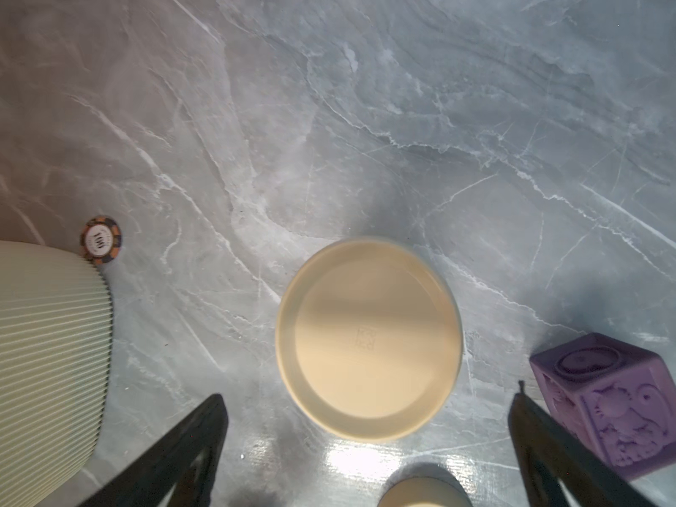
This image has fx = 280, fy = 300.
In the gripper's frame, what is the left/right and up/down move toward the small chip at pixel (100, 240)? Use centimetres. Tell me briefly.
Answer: It's 24.8 centimetres left and 2.4 centimetres down.
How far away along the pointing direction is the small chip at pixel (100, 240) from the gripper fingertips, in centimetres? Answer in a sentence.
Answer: Projected onto the approach axis, the distance from the fingertips to the small chip at pixel (100, 240) comes to 17.3 centimetres.
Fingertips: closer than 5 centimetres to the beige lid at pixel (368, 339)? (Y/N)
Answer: Y
